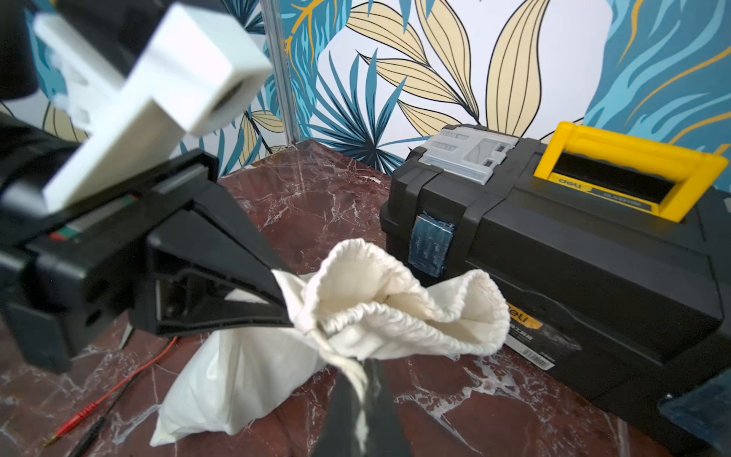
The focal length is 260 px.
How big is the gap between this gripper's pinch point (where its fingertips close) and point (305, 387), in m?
0.251

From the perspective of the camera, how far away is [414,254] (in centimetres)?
33.3

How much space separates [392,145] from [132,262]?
1.801 feet

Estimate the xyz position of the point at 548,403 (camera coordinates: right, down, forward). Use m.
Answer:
(0.215, 0.189, 0.291)

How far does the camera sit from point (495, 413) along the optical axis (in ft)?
0.931

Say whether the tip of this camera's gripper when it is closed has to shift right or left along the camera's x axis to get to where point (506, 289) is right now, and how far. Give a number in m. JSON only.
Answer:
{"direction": "right", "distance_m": 0.157}

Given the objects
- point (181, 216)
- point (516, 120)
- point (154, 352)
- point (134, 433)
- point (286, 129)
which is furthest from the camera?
point (286, 129)

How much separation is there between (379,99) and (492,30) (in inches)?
9.27

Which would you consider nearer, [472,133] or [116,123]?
[116,123]

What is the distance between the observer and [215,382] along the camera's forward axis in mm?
191

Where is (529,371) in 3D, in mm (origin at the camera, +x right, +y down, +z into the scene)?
(209, 168, 314)

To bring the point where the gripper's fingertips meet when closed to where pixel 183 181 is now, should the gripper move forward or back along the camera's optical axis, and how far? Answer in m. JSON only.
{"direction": "forward", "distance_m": 0.036}

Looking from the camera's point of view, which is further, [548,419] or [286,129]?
[286,129]

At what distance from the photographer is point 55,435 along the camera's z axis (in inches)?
10.41

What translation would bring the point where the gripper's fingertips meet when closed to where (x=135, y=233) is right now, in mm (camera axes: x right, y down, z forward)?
(-85, -48, 2)

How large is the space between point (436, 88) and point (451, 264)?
0.322m

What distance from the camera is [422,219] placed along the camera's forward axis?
0.302 meters

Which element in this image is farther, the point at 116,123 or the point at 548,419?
the point at 548,419

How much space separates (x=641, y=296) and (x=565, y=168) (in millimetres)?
145

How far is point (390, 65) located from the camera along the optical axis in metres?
0.506

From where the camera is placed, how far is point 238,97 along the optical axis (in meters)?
0.093

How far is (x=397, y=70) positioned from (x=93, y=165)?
0.516 m

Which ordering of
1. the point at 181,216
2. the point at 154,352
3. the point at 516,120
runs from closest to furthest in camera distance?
the point at 181,216 < the point at 154,352 < the point at 516,120

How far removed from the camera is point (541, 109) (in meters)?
0.385

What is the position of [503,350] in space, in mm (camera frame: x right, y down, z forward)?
(187, 152, 332)

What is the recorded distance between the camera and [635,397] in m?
0.244

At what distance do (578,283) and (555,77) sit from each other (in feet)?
0.933
